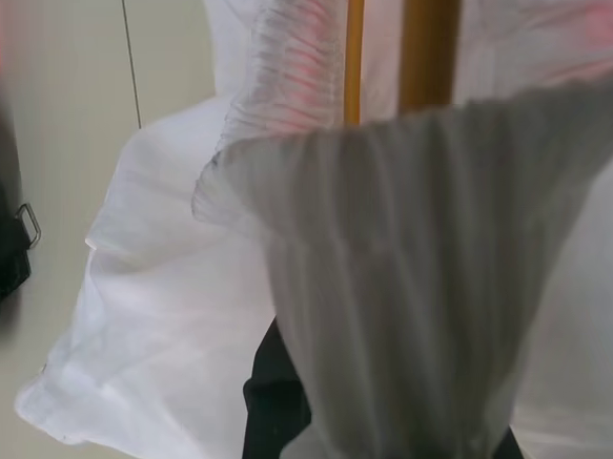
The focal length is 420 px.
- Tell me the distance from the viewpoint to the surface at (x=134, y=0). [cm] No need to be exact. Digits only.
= 25
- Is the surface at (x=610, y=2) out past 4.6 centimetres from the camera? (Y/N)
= Y
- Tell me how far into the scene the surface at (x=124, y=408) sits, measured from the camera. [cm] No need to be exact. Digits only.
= 21
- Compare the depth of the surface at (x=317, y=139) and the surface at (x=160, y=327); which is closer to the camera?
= surface at (x=317, y=139)
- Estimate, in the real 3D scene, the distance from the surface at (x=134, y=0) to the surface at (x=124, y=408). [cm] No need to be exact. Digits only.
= 24
